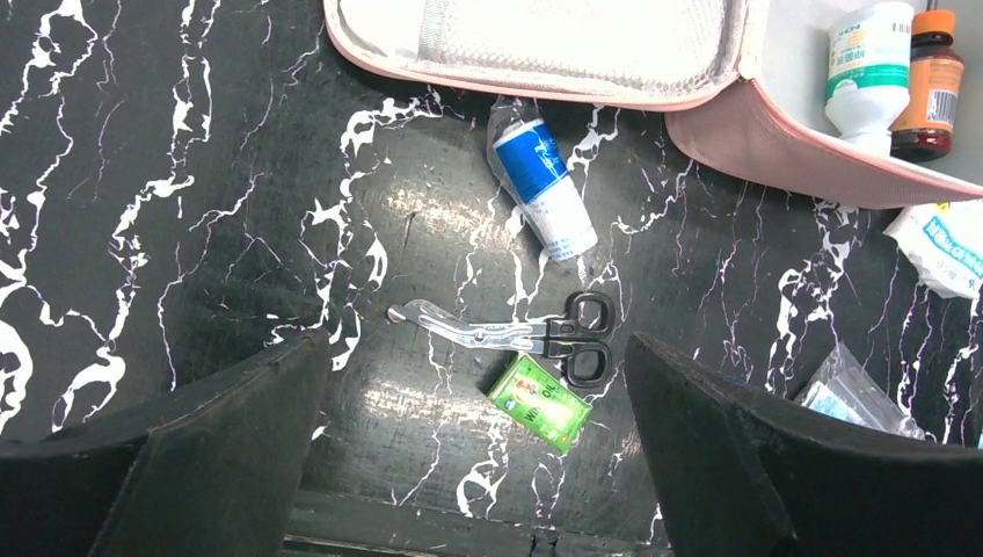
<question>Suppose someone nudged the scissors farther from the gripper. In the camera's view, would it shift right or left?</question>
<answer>right</answer>
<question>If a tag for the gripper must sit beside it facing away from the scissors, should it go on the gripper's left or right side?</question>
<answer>left</answer>
